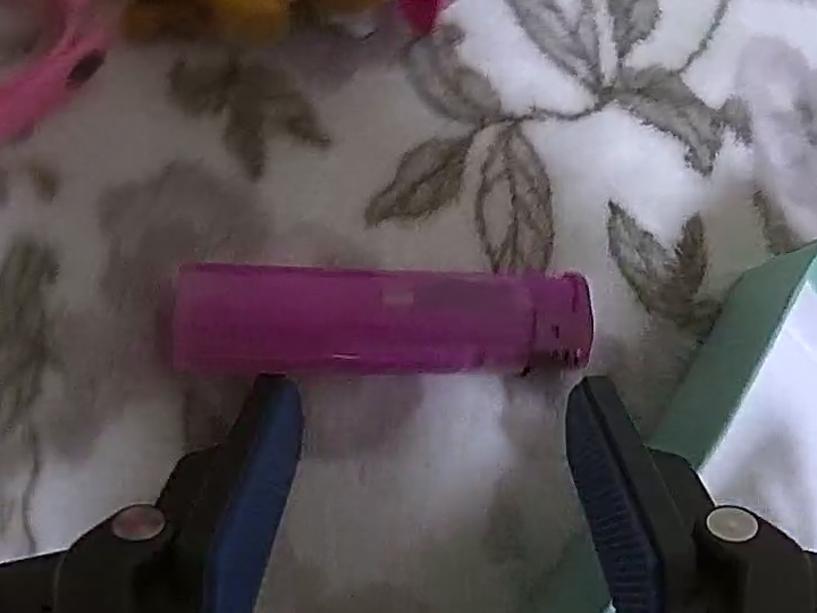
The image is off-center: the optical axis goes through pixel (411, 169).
Estimate where the pink watch is relative to the camera in 3D, returning x, y, z in inches with axes x forward, y left, z up.
Answer: 5.0, 3.4, 1.4
Relative to the camera, what is the 3D location of the lighter? Give three values in inches along the axes x forward, y left, z up.
Answer: 4.8, 0.3, -0.8
